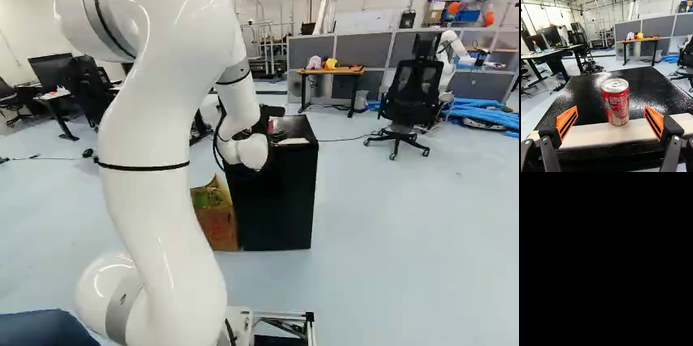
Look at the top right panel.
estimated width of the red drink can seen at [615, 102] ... 5.4 cm
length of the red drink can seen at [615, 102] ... 11.2 cm
